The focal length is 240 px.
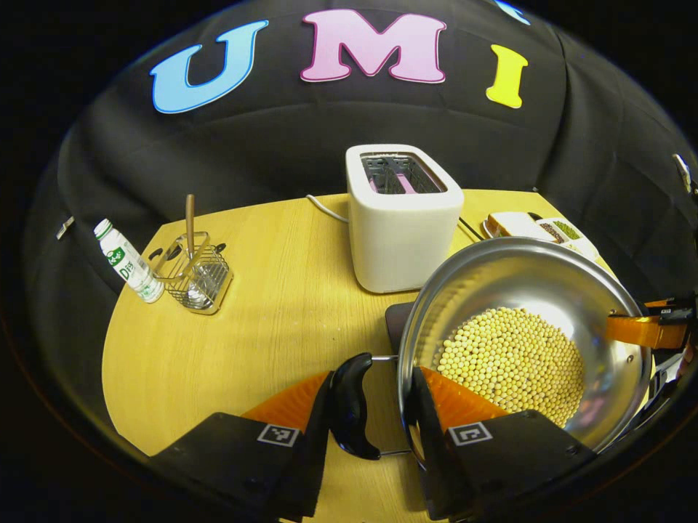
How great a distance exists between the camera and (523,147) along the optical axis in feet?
1.743

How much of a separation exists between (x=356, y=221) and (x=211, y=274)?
0.245 metres

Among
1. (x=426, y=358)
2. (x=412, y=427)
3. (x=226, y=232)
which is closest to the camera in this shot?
(x=412, y=427)

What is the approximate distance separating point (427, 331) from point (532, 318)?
0.139 m

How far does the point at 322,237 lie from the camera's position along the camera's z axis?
435mm

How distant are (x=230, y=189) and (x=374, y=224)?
21.87 inches

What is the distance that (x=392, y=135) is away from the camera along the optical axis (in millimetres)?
528

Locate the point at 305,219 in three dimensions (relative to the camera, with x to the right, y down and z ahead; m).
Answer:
(-0.094, -0.100, 0.485)

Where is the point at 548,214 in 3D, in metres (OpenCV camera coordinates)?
(0.517, -0.148, 0.439)

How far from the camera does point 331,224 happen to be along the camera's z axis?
0.465 metres

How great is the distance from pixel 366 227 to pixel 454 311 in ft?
0.420

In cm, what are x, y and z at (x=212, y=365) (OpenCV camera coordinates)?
(-19.7, 16.0, 25.7)

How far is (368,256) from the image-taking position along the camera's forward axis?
0.892 feet

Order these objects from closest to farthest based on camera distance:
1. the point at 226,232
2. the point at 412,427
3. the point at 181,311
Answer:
the point at 412,427 < the point at 181,311 < the point at 226,232

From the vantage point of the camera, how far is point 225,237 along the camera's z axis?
1.523 ft

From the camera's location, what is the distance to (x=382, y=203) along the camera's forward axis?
215 millimetres

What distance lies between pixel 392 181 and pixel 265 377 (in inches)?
12.85

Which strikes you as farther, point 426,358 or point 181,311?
point 181,311

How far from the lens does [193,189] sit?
0.548m

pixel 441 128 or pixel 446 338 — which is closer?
pixel 446 338

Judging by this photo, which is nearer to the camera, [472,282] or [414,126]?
[472,282]

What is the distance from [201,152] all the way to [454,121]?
69.0 cm

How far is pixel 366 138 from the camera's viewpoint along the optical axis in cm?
53.3
